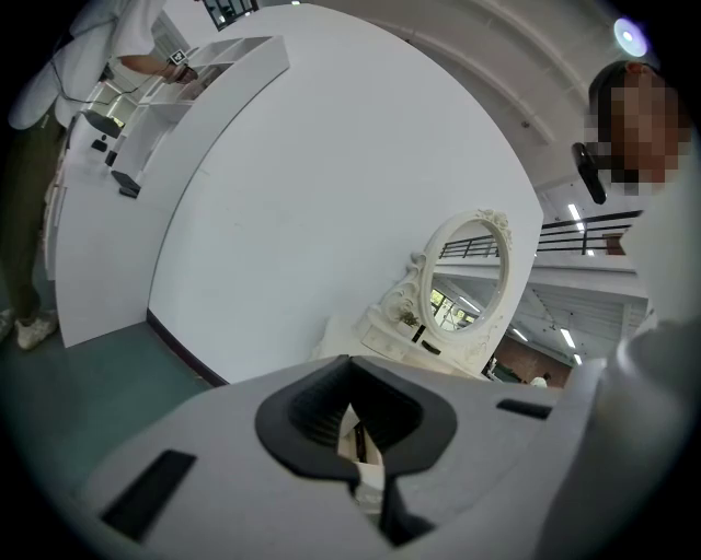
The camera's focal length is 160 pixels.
what depth is point (331, 282) at
Report lengths in mm. Just the number.
671
distance camera point (432, 151)
Report lengths in mm. Just the number.
638
the depth at point (301, 143) (mm)? Just the number.
611
From the camera, how far is point (227, 364) (mm)? Just the number.
672
Depth estimate for point (459, 221), please. Report lengths in mm. Just the number.
635
